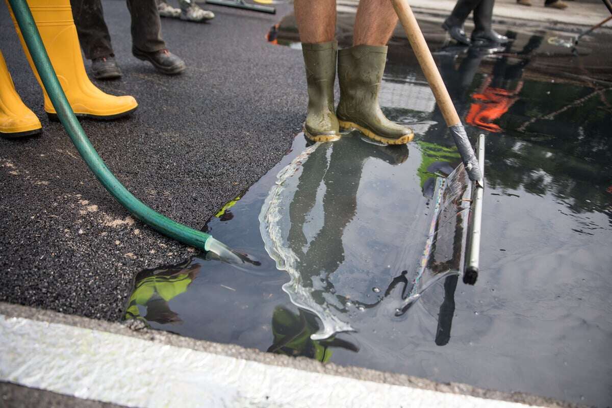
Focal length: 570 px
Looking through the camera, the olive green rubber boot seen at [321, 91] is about 5.5 ft away.
